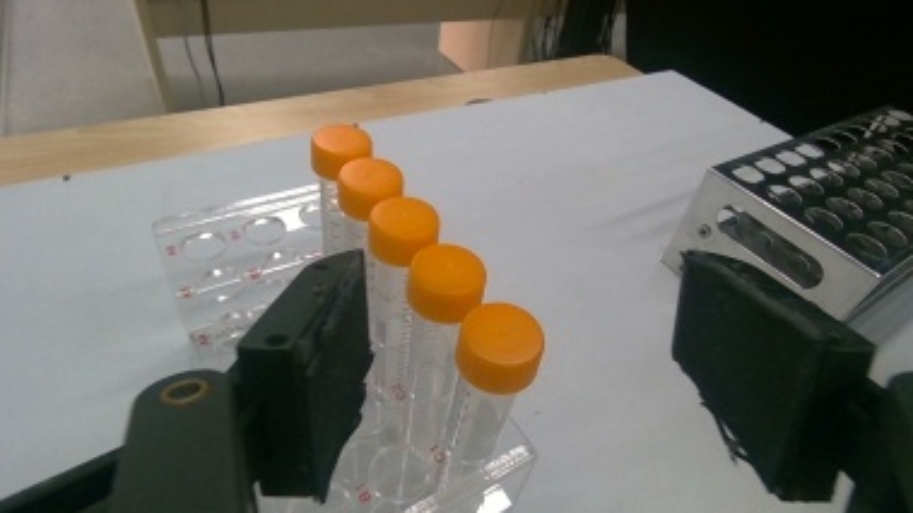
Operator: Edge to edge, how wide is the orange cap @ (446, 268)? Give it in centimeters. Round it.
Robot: approximately 2 centimetres
